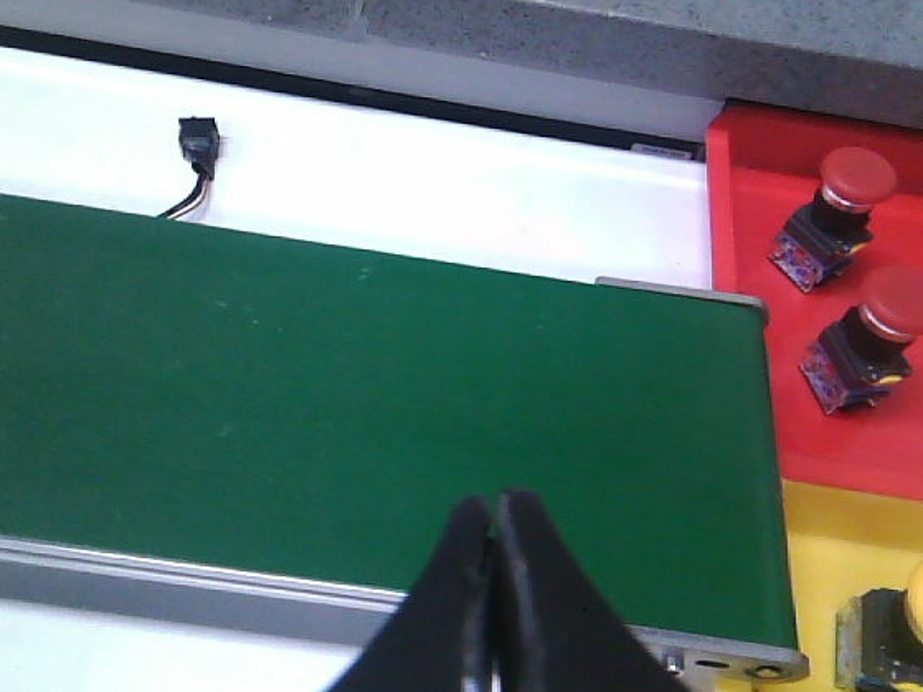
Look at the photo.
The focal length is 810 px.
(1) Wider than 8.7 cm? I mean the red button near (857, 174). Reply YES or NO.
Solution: NO
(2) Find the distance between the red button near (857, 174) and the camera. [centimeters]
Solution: Depth: 41 cm.
